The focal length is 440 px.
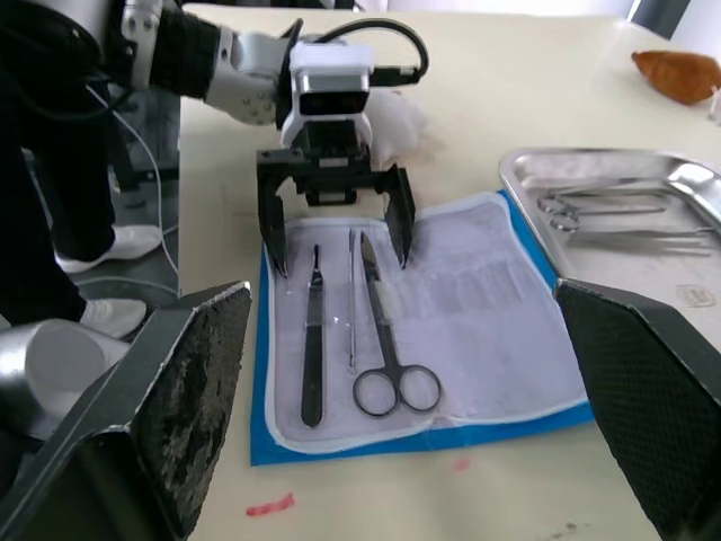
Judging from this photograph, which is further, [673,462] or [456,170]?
[456,170]

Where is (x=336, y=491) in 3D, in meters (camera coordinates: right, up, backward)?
(-0.010, -0.102, -0.200)

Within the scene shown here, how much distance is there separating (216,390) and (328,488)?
5.73 inches

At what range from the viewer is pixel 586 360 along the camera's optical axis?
0.292 feet

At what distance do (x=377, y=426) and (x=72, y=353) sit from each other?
0.237 metres

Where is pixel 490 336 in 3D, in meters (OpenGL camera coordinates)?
(0.078, -0.041, -0.263)

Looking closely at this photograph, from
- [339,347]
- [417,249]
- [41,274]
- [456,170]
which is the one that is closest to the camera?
[339,347]

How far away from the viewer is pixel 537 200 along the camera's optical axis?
36.6 cm

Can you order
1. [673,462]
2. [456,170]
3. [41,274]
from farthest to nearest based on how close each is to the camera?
[41,274]
[456,170]
[673,462]

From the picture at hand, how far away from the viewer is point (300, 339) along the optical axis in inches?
9.85

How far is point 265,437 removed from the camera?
211 millimetres

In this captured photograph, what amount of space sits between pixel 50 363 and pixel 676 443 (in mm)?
355

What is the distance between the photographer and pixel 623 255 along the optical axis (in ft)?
1.086

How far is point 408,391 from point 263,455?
0.079 meters

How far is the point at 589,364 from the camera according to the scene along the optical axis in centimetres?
8.8

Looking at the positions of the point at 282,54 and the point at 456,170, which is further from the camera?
the point at 456,170

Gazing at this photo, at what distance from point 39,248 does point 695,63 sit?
1057mm

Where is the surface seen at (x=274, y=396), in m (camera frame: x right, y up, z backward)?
(-0.043, -0.066, -0.226)

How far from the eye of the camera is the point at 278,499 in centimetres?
19.5

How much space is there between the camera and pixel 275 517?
19.0 centimetres

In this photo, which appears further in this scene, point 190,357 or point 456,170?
point 456,170

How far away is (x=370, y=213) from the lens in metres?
0.332

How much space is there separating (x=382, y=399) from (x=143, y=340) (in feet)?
0.584
